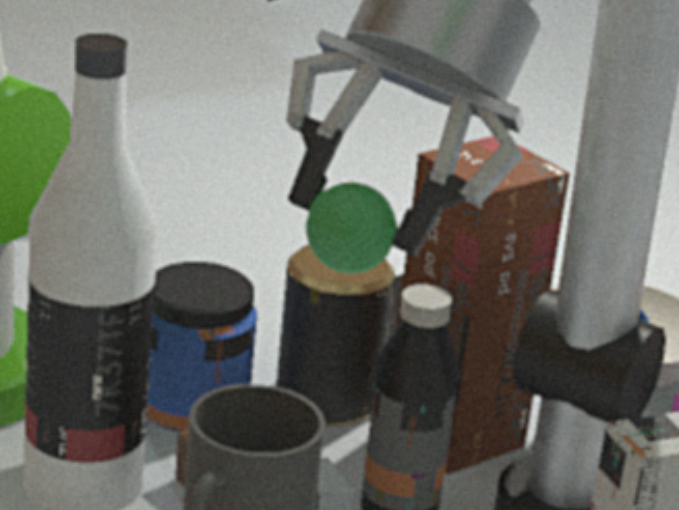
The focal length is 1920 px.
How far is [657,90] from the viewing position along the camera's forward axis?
3.495 feet

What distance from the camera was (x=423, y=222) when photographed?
824 millimetres

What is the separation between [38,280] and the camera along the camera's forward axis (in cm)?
114.2

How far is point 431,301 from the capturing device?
1168 millimetres

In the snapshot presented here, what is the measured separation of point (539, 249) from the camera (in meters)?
1.243

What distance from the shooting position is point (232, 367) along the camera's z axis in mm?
1280

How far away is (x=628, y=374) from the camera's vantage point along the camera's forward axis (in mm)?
1132

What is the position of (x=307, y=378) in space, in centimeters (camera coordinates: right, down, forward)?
(-2.2, 8.4, 130.6)

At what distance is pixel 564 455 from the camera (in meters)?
1.182

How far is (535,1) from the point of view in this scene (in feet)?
7.144
